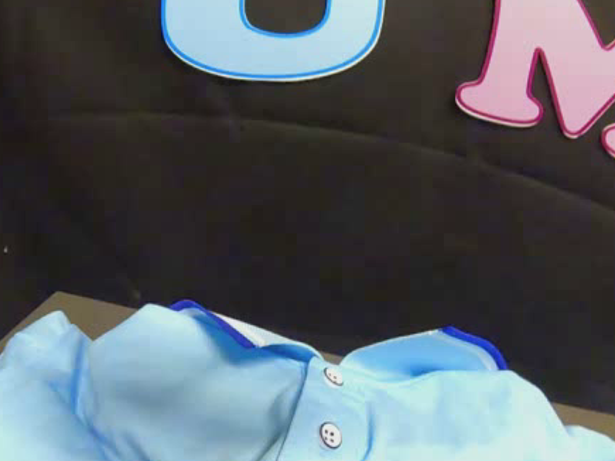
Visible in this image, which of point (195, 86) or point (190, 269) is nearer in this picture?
point (195, 86)

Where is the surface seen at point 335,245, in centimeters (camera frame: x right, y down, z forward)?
(4.2, 2.4, 69.0)

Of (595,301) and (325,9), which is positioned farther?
(595,301)

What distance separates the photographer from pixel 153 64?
0.589m

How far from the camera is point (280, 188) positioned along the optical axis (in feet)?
2.168

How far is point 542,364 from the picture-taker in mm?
724

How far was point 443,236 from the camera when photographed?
66.2cm

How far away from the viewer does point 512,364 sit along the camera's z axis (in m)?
0.735

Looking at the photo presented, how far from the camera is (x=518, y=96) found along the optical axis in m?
0.557

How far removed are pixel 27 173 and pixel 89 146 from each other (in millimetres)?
142

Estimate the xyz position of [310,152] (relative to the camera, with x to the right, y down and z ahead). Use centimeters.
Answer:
(0.5, -12.6, 63.2)

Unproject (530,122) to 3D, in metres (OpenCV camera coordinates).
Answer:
(0.297, -0.189, 0.569)

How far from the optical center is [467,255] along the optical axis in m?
0.667

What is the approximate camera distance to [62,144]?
0.656 metres

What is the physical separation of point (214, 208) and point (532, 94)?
0.490 metres

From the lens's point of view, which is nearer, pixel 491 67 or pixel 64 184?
pixel 491 67

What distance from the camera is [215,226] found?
699 millimetres

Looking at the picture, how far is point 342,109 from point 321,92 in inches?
1.49

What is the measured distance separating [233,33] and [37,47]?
30.7 centimetres

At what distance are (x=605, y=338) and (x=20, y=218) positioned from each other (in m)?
1.066

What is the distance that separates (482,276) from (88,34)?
716 millimetres
